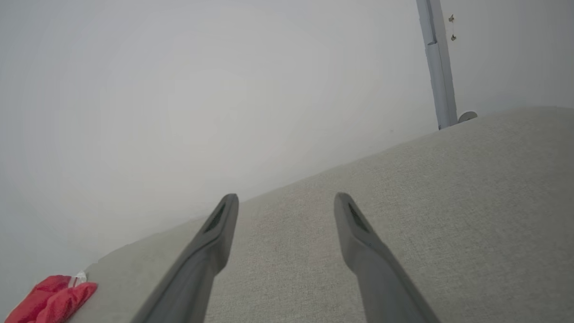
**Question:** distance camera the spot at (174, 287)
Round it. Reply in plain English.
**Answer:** Relative to the camera, the spot at (174, 287) sits at a depth of 7 cm.

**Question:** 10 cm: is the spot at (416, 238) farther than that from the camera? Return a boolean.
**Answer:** True

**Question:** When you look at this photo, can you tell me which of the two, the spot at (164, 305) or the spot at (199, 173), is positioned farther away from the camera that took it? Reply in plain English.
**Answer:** Between the spot at (164, 305) and the spot at (199, 173), the greater distance from the camera belongs to the spot at (199, 173).

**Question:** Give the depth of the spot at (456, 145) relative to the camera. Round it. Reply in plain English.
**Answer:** The camera sees the spot at (456, 145) at a depth of 34 cm.

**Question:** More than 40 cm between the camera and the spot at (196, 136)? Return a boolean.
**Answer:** True

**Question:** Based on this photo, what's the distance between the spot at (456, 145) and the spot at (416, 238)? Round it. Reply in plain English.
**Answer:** The Euclidean distance from the spot at (456, 145) to the spot at (416, 238) measures 18 cm.

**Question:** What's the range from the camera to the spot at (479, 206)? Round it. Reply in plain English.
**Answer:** The spot at (479, 206) appears at a camera distance of 24 cm.

